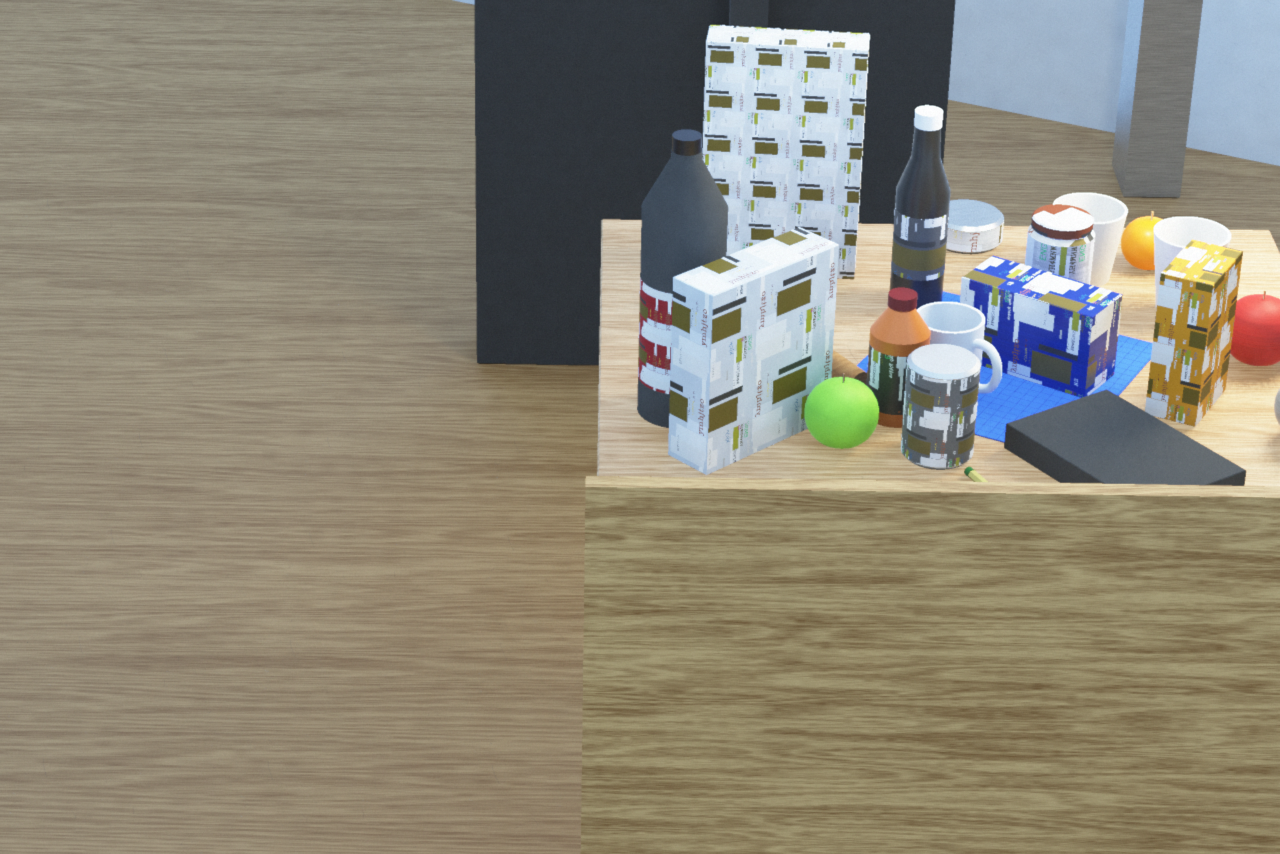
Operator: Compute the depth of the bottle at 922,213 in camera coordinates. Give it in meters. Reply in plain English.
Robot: Roughly 3.29 metres.
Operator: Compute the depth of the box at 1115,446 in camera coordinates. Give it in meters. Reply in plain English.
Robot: Roughly 3.03 metres.
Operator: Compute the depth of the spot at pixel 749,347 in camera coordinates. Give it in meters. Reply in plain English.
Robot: Roughly 2.99 metres.
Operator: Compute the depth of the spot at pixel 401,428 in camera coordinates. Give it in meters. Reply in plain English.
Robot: Roughly 4.73 metres.
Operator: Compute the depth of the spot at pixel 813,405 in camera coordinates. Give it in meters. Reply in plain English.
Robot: Roughly 3.04 metres.
